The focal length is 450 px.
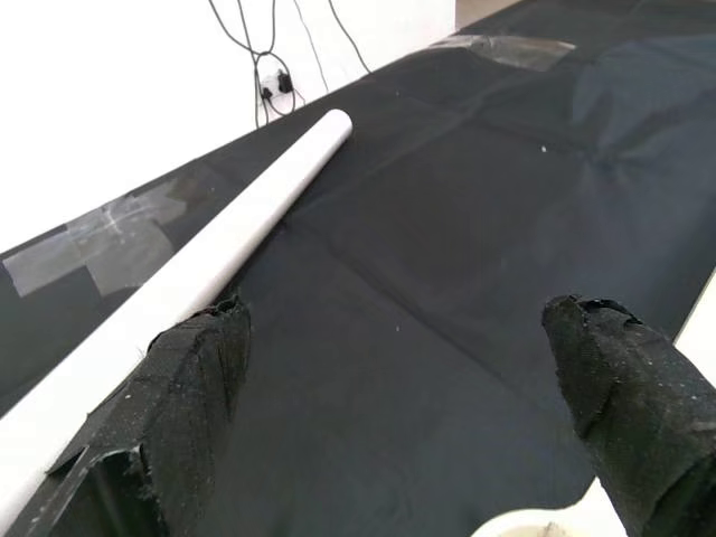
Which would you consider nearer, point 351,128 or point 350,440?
point 350,440

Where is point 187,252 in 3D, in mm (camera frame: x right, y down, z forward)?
(-107, -8, 284)

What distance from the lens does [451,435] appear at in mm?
205

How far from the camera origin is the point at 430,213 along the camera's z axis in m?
0.319

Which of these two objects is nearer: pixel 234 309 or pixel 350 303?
pixel 234 309

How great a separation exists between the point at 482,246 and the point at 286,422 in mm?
159

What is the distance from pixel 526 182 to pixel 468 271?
9.6cm

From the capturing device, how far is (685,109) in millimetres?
352

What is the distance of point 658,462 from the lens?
2.58 inches

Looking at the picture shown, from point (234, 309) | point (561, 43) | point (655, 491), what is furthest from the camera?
point (561, 43)

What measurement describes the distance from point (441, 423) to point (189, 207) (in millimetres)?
271

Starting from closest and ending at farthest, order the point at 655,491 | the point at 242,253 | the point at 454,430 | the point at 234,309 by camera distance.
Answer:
the point at 655,491
the point at 234,309
the point at 454,430
the point at 242,253

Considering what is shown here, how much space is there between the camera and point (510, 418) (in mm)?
205

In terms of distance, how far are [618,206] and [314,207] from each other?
0.207 meters

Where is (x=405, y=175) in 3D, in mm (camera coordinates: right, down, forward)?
(37, -71, 356)

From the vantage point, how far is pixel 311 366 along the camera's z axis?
0.805 feet

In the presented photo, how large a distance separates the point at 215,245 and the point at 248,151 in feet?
0.541

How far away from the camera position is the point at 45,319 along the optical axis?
0.306 m

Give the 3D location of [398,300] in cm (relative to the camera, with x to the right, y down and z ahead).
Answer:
(2.4, 2.1, 26.8)

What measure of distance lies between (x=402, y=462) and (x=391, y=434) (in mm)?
14

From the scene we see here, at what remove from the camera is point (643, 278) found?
246 millimetres

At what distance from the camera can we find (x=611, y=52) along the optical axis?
1.456ft
